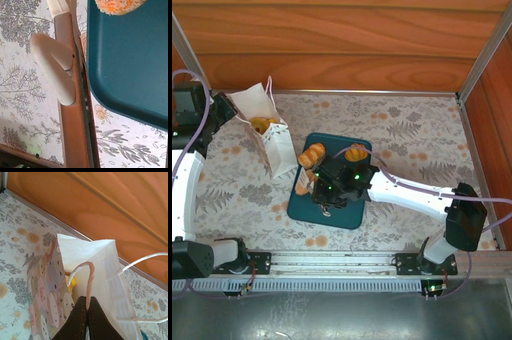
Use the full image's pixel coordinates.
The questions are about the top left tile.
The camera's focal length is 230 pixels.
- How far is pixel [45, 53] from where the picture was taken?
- 0.072 m
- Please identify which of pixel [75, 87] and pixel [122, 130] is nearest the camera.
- Pixel [75, 87]
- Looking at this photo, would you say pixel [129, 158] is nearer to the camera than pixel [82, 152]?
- Nope
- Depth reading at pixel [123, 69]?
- 0.224 m
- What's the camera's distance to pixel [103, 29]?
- 0.226 m
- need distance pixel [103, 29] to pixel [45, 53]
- 0.162 m
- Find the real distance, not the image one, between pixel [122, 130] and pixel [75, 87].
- 0.183 m
